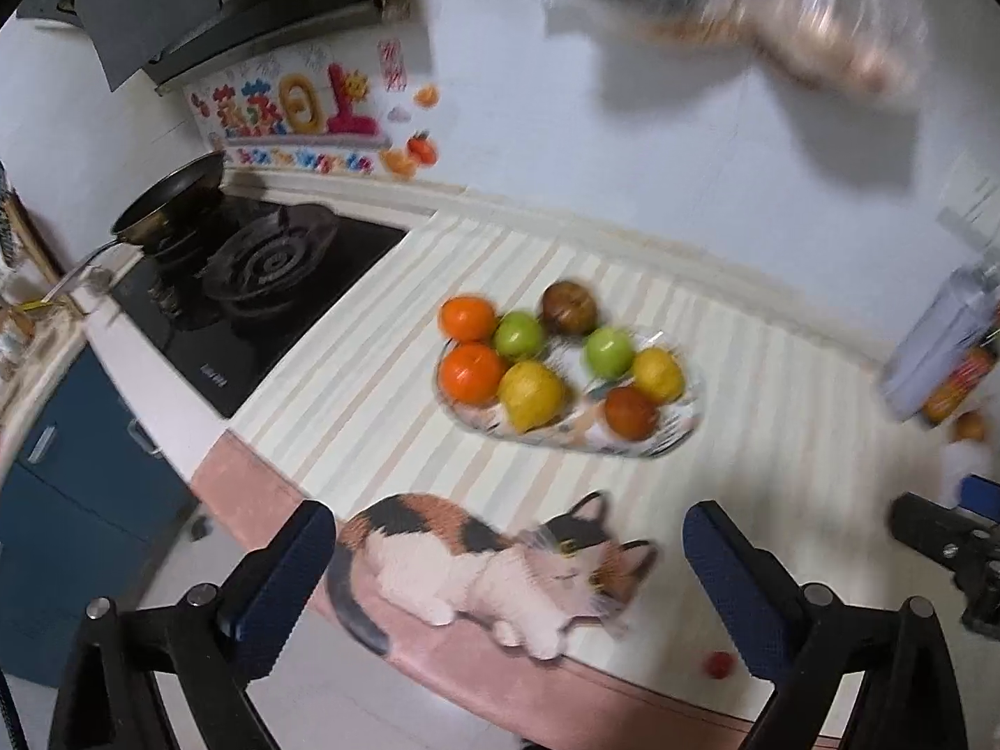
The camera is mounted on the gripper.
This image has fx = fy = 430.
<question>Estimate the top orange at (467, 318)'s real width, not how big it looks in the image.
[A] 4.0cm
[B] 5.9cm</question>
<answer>[B] 5.9cm</answer>
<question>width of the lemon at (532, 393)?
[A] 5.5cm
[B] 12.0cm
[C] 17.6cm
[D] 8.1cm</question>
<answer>[A] 5.5cm</answer>
